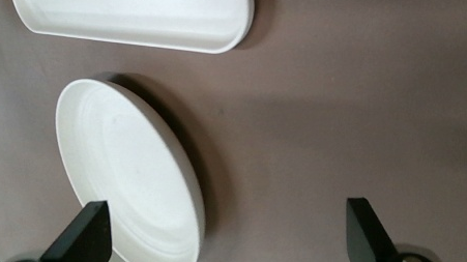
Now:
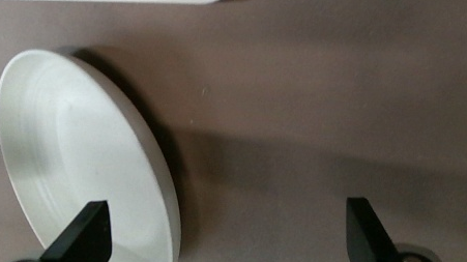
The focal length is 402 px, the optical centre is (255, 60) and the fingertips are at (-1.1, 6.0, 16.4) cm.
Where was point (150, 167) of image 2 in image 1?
[179, 168]
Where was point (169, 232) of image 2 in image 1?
[195, 217]
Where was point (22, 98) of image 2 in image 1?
[75, 113]
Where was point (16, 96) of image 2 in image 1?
[70, 112]
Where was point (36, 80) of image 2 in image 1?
[86, 99]
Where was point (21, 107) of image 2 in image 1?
[75, 119]
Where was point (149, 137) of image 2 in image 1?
[178, 146]
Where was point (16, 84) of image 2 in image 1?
[70, 103]
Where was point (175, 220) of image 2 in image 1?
[200, 208]
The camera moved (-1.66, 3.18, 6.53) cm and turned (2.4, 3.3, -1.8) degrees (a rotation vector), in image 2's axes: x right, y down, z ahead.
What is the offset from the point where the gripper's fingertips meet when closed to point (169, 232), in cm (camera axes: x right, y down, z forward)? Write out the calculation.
In image 1: (195, 217)
Lens distortion: small
Without the rotation = (195, 217) rotated by (-2.4, -3.3, 1.8) degrees = (164, 236)
Parallax in x = 164 - 169 = -5 px, too small to triangulate
Depth ≈ 22.6 cm
Right of the camera = (x - centre x) × depth / focal length = (169 - 255) × 22.6 / 402 = -4.8 cm
Down from the camera = (y - centre y) × depth / focal length = (232 - 60) × 22.6 / 402 = 9.7 cm
Offset = (right, down, depth) - fingertips = (-4.8, 9.7, 22.6) - (-1.1, 6.0, 16.4) = (-3.7, 3.7, 6.2) cm
Between the fingers? no
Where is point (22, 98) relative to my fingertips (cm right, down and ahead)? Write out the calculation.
In image 1: (75, 113)
Lens distortion: small
Without the rotation = (75, 113) rotated by (-2.4, -3.3, 1.8) degrees = (43, 126)
Parallax in y = 126 - 98 = 28 px
Pixels from centre = 126 - 60 = 66 px
Depth = (focal length × move down - pixels from centre × move ahead) / parallax = (402 × 3.18 - 66 × 6.53) / 28 = (1278.36 - 430.98) / 28 = 847.38 / 28 = 30.3 cm
Right of the camera = (x - centre x) × depth / focal length = (22 - 255) × 30.3 / 402 = -17.6 cm
Down from the camera = (y - centre y) × depth / focal length = (98 - 60) × 30.3 / 402 = 2.9 cm
Offset = (right, down, depth) - fingertips = (-17.6, 2.9, 30.3) - (-1.1, 6.0, 16.4) = (-16.5, -3.1, 13.9) cm
Between the fingers? no
